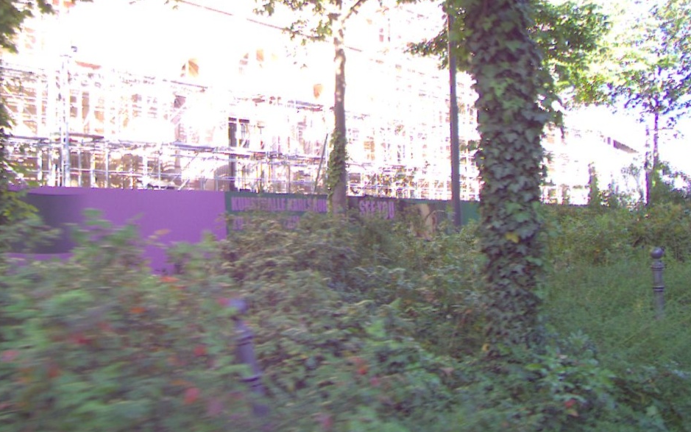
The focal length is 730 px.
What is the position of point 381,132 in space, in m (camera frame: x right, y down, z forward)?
(1.63, -3.98, 36.77)

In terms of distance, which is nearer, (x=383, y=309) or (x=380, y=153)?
(x=383, y=309)

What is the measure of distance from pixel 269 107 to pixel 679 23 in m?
14.3

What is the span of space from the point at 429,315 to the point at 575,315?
112cm

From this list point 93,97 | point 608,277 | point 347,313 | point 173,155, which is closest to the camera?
point 347,313

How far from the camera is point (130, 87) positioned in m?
23.3

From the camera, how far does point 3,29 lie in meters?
7.51

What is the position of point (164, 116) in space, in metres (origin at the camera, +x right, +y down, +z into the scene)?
(-6.26, -3.33, 24.69)

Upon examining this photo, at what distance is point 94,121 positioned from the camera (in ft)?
76.9

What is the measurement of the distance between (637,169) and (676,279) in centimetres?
1046

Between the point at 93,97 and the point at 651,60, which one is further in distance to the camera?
the point at 651,60

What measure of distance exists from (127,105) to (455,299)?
17397 mm

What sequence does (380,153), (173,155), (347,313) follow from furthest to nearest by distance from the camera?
(380,153), (173,155), (347,313)

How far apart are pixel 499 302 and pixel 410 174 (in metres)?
5.16

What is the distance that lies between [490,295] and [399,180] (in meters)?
5.40

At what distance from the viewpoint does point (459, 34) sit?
202 inches

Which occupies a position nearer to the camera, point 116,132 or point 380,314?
point 380,314

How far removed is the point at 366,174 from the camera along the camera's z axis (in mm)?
37723

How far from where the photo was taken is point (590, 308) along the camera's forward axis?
22.1ft

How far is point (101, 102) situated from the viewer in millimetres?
20912

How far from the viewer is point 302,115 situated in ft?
101

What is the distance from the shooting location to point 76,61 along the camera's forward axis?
19799 mm

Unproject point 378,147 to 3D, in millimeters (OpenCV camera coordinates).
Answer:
(1289, -2776, 31506)
